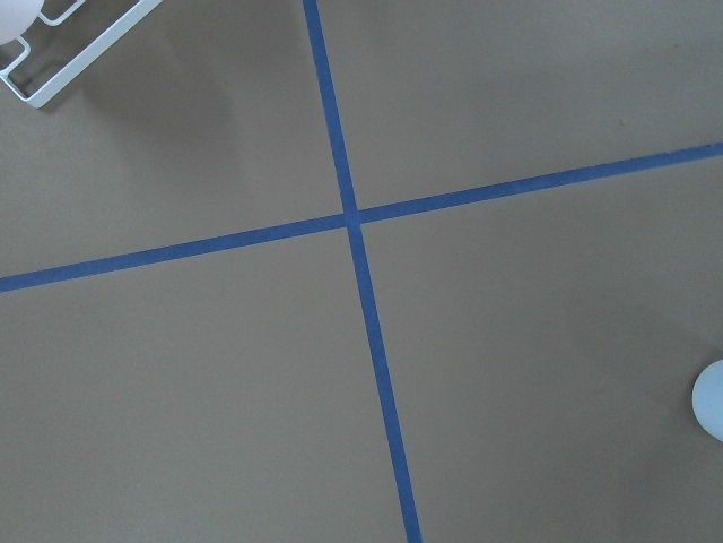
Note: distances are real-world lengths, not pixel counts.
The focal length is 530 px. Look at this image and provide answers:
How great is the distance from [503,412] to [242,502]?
19.1 centimetres

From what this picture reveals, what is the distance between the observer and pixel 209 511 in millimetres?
361

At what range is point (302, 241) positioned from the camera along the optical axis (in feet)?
1.217

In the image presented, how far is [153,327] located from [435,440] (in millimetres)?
212

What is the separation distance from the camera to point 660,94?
0.380 m

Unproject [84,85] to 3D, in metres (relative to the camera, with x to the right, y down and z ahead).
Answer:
(-0.198, -0.135, 0.374)

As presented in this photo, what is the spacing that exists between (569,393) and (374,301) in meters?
0.152

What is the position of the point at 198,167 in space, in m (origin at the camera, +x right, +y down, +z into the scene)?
(-0.116, -0.075, 0.372)

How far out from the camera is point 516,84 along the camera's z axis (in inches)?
14.91

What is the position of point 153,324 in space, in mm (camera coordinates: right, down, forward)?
(-146, 34, 366)

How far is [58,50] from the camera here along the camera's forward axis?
14.69 inches

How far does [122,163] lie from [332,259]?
16.3cm

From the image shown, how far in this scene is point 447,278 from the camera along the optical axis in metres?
0.371

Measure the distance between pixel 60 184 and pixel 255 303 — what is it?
0.162 m

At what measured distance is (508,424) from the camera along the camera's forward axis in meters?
0.367

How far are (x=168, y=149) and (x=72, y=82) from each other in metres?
0.085

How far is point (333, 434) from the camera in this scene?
0.365 m

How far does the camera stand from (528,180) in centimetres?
37.5
